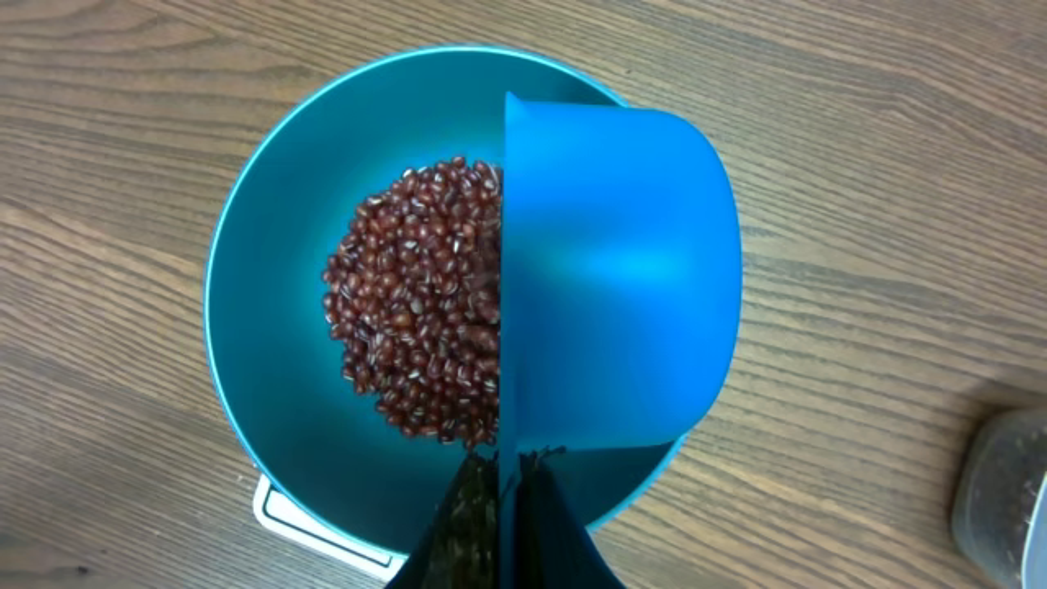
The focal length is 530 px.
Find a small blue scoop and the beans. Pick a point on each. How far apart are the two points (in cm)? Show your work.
Small blue scoop: at (614, 280), depth ≈ 9.5 cm
Beans: at (416, 311), depth ≈ 21.5 cm
Difference in the image plane ≈ 6.0 cm
Depth difference = 21.5 − 9.5 = 12.0 cm
Straight-line distance = √(difference in the image plane² + depth difference²) = √(6.0² + 12.0²) = 13.4 cm
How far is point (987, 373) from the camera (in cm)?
26.4
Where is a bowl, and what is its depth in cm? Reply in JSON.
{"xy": [269, 311], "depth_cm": 19.7}
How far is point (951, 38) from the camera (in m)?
0.27
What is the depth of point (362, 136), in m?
0.20
